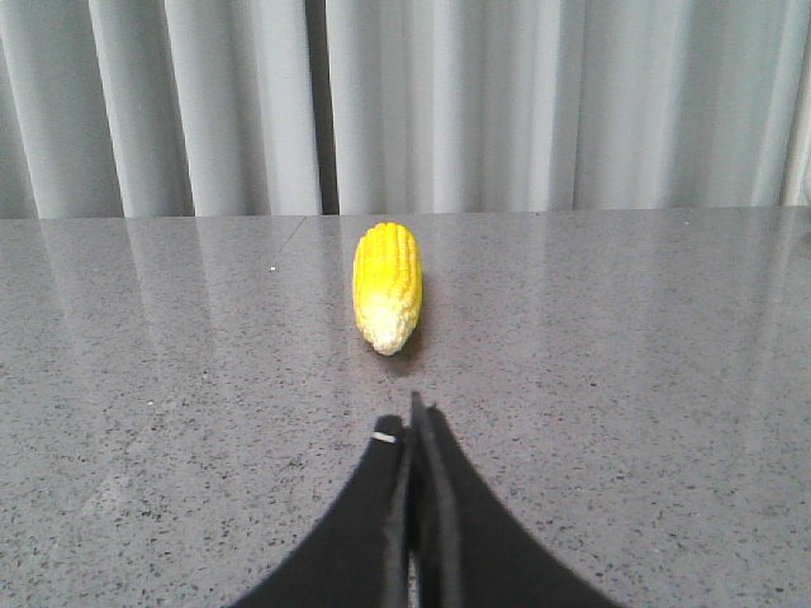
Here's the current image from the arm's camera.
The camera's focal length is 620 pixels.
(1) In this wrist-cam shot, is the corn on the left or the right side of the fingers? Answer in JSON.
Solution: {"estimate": "left"}
